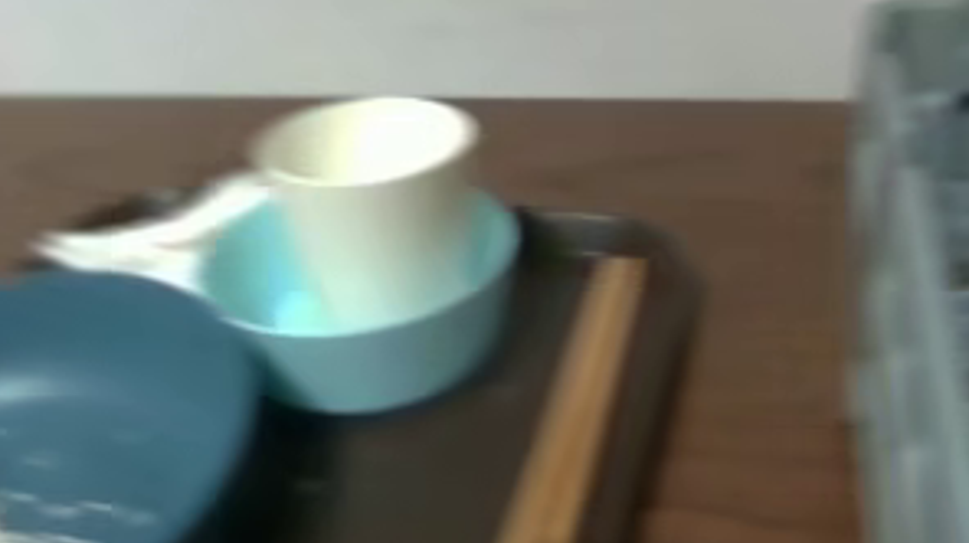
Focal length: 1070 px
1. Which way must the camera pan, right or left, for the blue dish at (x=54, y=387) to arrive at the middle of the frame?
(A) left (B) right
A
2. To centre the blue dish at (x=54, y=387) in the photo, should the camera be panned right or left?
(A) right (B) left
B
